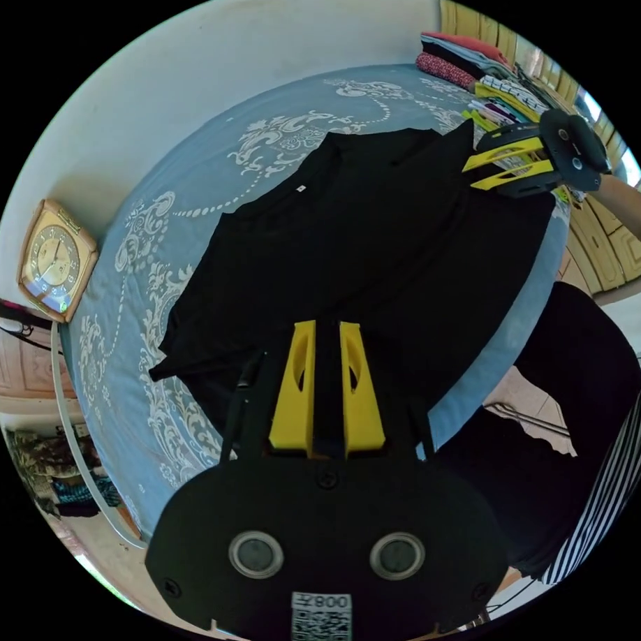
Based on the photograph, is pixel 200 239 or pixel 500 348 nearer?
pixel 500 348

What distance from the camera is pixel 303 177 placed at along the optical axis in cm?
32.4

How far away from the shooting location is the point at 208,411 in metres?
0.253

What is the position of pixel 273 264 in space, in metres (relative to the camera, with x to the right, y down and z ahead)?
(-0.073, -0.086, 0.291)

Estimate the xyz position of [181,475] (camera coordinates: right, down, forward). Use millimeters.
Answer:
(-289, 311, 257)

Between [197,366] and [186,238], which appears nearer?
[197,366]

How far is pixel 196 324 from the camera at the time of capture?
0.289 metres

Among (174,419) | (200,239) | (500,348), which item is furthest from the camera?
(200,239)

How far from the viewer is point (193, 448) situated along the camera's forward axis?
0.261m

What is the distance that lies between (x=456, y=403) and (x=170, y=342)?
47.0 cm

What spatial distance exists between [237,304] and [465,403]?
368mm

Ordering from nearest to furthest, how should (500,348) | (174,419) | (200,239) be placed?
(500,348)
(174,419)
(200,239)

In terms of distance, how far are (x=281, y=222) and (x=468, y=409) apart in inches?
16.46

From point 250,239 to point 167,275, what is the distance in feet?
0.701

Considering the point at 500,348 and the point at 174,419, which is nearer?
the point at 500,348

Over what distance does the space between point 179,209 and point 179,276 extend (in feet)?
0.685

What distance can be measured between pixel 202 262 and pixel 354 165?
34.0 cm

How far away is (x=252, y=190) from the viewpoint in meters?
0.344

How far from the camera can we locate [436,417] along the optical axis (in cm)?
21.6

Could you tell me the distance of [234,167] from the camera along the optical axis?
0.372m

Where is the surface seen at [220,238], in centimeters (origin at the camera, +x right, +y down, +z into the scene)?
(-18.8, -15.6, 32.5)

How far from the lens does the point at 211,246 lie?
1.063 feet

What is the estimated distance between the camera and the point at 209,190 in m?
0.369
